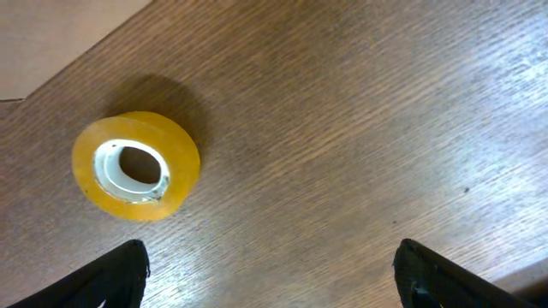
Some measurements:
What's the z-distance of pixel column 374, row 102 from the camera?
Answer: 5.4 in
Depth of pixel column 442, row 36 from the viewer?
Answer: 5.1 in
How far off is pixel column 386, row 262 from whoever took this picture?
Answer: 6.5 in
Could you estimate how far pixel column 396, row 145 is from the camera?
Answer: 5.7 in
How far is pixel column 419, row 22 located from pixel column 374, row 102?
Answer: 1.6 in
